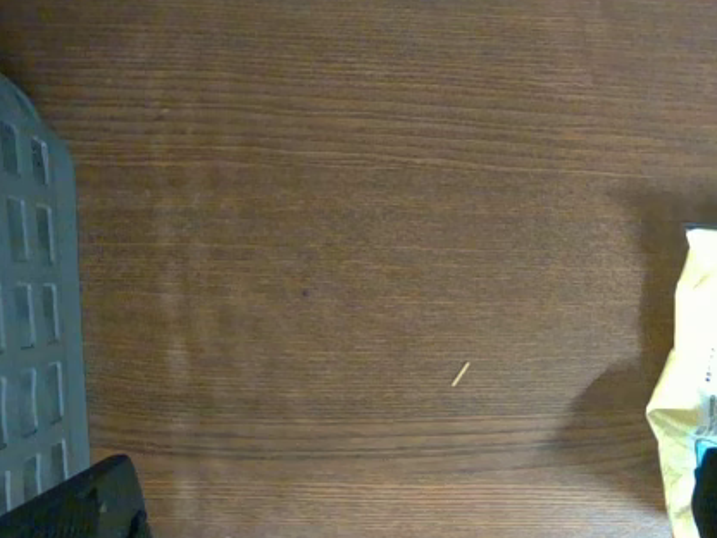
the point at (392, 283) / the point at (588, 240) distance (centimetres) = 11.5
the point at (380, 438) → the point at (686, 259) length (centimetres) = 20.4
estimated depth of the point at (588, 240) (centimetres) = 30.8
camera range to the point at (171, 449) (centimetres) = 32.2
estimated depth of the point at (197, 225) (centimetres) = 32.6
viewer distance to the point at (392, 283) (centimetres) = 31.6
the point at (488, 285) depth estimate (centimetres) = 31.1
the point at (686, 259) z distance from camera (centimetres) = 30.3
